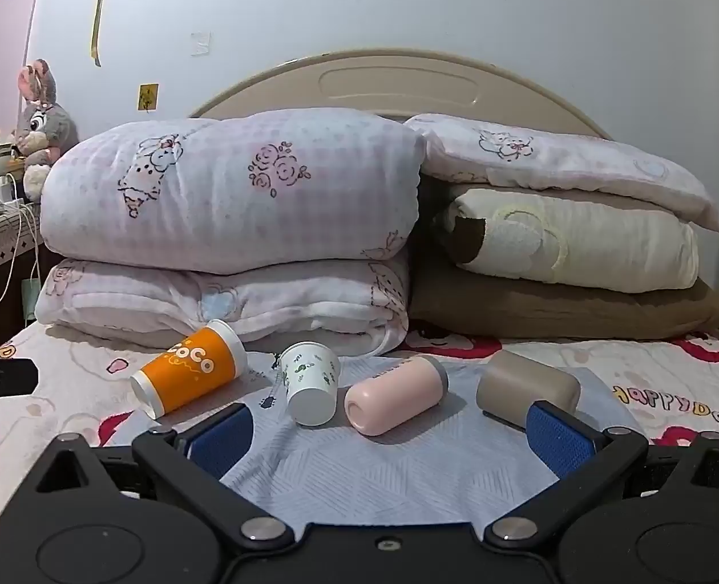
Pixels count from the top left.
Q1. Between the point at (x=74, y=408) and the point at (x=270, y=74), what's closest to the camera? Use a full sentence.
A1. In the depth comparison of the point at (x=74, y=408) and the point at (x=270, y=74), the closer one is the point at (x=74, y=408).

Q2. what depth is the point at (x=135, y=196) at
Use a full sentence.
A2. By my estimate, the point at (x=135, y=196) is 52.6 centimetres from the camera.

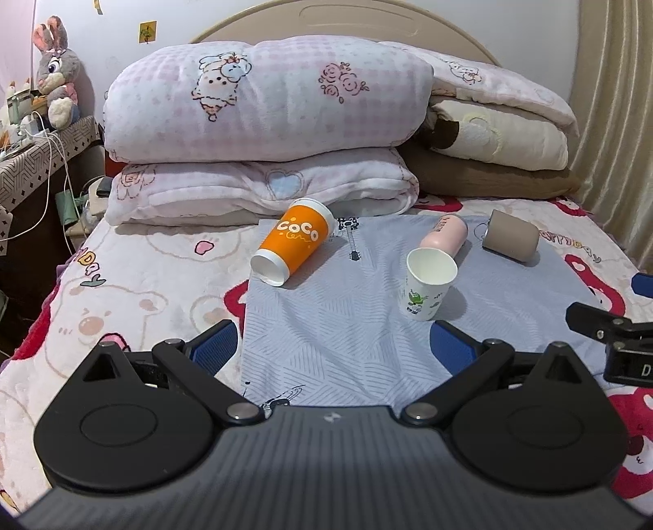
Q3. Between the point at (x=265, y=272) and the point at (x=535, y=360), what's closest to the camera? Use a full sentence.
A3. In the depth comparison of the point at (x=265, y=272) and the point at (x=535, y=360), the closer one is the point at (x=535, y=360).

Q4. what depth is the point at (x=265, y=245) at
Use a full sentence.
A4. By my estimate, the point at (x=265, y=245) is 41.6 centimetres from the camera.

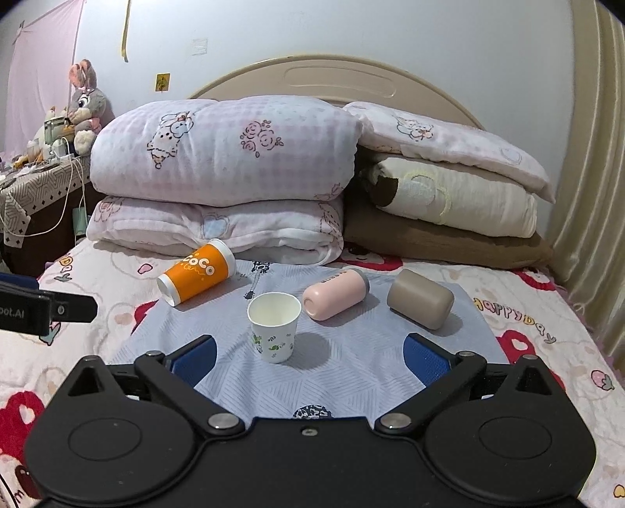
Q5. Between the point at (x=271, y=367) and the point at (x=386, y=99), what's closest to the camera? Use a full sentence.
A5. In the depth comparison of the point at (x=271, y=367) and the point at (x=386, y=99), the closer one is the point at (x=271, y=367).

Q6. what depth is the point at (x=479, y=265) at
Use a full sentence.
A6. By my estimate, the point at (x=479, y=265) is 68.7 centimetres from the camera.

